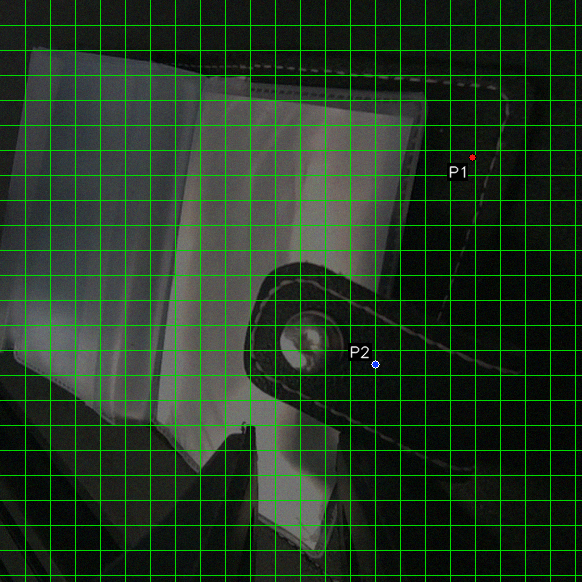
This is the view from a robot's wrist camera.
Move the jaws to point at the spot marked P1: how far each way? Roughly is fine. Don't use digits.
right: three centimetres; up: six centimetres
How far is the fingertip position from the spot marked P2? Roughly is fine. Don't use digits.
four centimetres
